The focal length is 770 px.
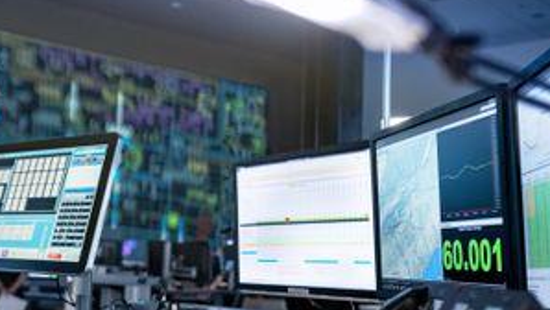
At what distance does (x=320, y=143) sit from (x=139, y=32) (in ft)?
16.1

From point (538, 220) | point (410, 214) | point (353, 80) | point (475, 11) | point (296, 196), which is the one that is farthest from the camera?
point (475, 11)

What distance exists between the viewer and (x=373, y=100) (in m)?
7.36

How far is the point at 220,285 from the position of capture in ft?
17.7

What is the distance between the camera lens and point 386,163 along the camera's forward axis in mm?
1559

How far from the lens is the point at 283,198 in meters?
1.85

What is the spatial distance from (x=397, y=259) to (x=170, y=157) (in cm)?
677

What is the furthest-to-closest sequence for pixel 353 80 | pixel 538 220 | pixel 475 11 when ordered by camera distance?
1. pixel 475 11
2. pixel 353 80
3. pixel 538 220

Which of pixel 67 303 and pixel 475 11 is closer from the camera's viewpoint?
pixel 67 303

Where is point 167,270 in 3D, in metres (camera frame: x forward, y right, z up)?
(6.05, -0.85, -0.92)

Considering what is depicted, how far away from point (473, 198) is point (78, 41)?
21.8 ft

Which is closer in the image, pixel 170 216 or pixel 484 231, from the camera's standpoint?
pixel 484 231

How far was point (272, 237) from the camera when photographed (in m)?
1.88

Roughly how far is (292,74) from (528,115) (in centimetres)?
832

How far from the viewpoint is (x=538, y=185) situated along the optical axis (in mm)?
1091

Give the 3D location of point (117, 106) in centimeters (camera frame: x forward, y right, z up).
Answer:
(774, -160, 50)

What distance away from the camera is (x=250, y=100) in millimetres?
9133

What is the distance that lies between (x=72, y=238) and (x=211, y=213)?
21.8 feet

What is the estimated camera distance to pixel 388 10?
1035 millimetres

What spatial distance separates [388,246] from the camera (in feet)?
5.02

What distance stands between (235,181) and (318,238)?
14.2 inches

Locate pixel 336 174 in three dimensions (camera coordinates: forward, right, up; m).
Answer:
(1.73, 0.13, -0.04)

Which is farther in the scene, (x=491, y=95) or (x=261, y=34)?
(x=261, y=34)
